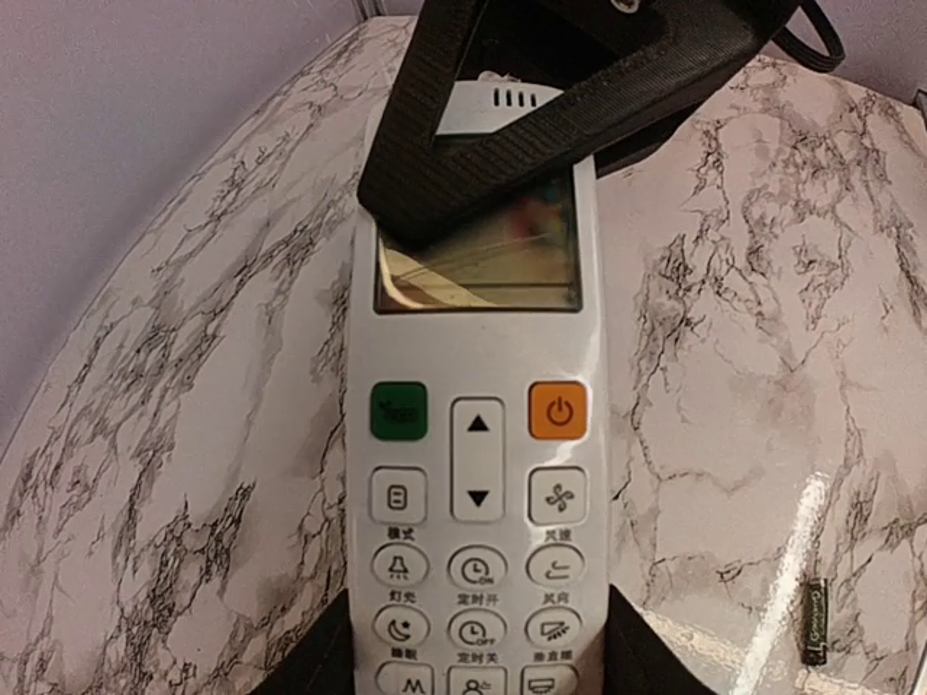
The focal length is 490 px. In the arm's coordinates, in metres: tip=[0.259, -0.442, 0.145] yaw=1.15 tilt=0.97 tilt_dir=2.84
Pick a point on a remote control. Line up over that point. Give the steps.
Remote control: at (478, 435)
Spot straight below the gripper: (477, 611)
Offset right in the picture ≈ 0.007 m
Offset up in the picture ≈ 0.028 m
Picture right, in the arm's axes = (cos(yaw), sin(yaw)) = (cos(1.15), sin(1.15)) = (0.408, 0.913)
Picture up, in the arm's axes = (-sin(yaw), cos(yaw)) = (-0.913, 0.408)
Move = offset right × picture right + offset up × picture up = 0.007 × (0.408, 0.913) + 0.028 × (-0.913, 0.408) = (-0.023, 0.018) m
Target = tip + move = (0.259, -0.442) + (-0.023, 0.018) = (0.236, -0.424) m
Length of the move = √((-0.023)² + 0.018²) = 0.029 m
Lined up before the move (within 0.02 m)? 0.029 ≥ 0.02, so no
